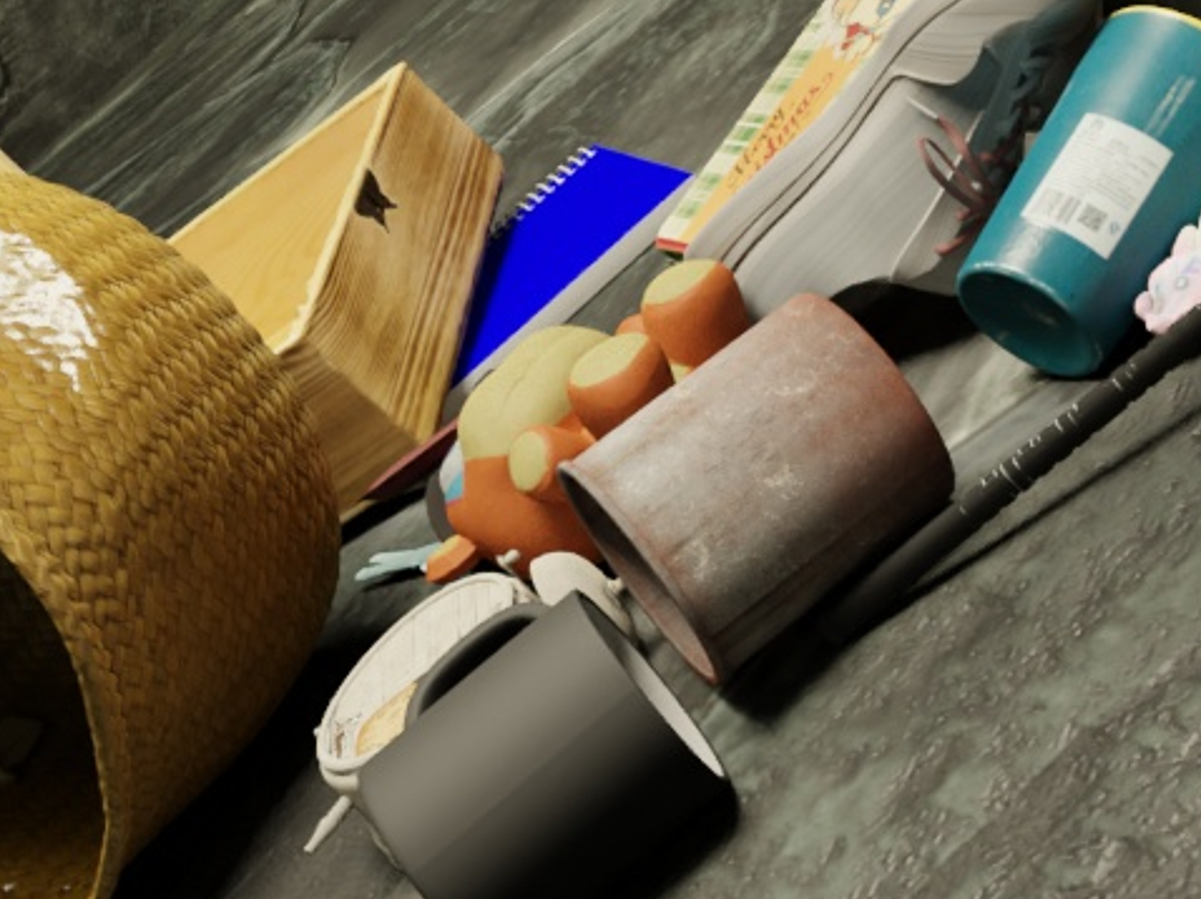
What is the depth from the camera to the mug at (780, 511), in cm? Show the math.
Edge pixels: (627, 587), (904, 373)
Real span across the view ≈ 12.0 cm
Span in the image = √((904 - 627)² + (587 - 373)²) = 350 px
Focal length ≈ 2310 px
Depth = focal length × real span / span in the image = 2310 × 12.0 / 350 = 79.2 cm
